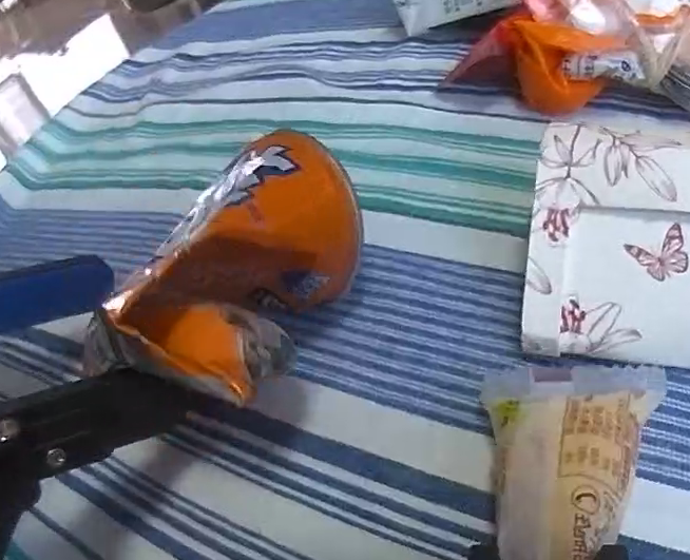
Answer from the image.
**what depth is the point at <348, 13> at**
The camera is 14.3 in from the point at <348, 13>.

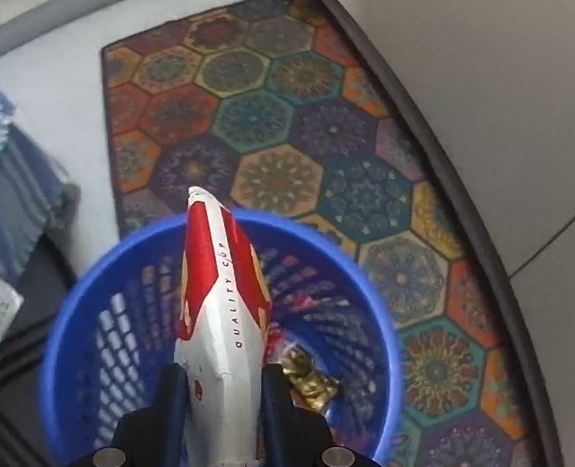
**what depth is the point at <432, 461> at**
The camera is 17.6 in from the point at <432, 461>.

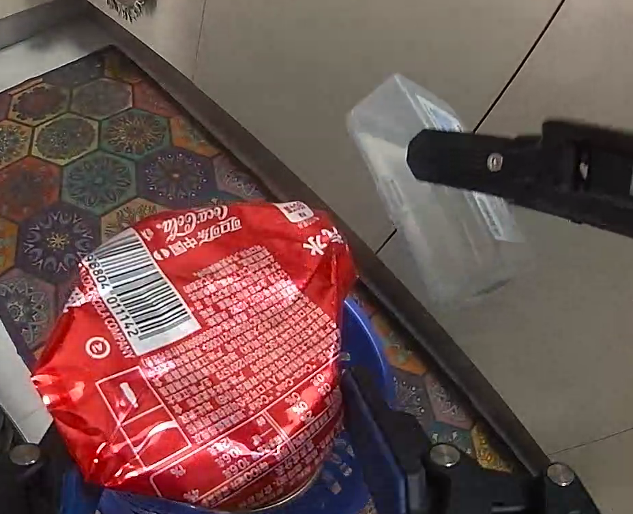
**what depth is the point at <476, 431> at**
The camera is 24.5 in from the point at <476, 431>.

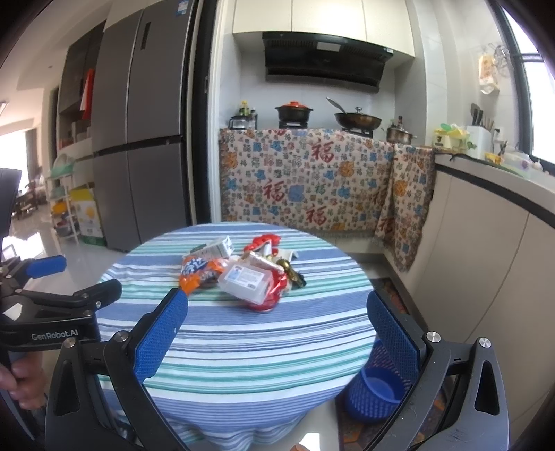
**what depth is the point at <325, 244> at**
The camera is 26.1 in from the point at <325, 244>.

